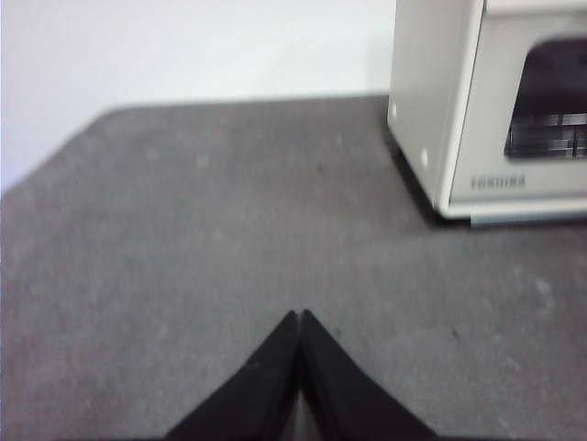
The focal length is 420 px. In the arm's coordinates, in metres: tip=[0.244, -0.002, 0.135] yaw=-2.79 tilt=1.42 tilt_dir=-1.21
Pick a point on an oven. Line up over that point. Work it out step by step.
Oven: pixel (486, 110)
Going straight down, the gripper lands: below the picture
Offset right in the picture ≈ 0.126 m
Offset up in the picture ≈ 0.195 m
Picture right, in the arm's axes = (cos(yaw), sin(yaw)) = (cos(-2.79), sin(-2.79)) = (-0.939, -0.344)
Picture up, in the arm's axes = (-sin(yaw), cos(yaw)) = (0.344, -0.939)
Move = offset right × picture right + offset up × picture up = 0.126 × (-0.939, -0.344) + 0.195 × (0.344, -0.939) = (-0.051, -0.226) m
New position = tip + move = (0.244, -0.002) + (-0.051, -0.226) = (0.193, -0.228) m
Length of the move = √((-0.051)² + (-0.226)²) = 0.232 m
Already lined up (within 0.02 m)? 0.232 ≥ 0.02, so no
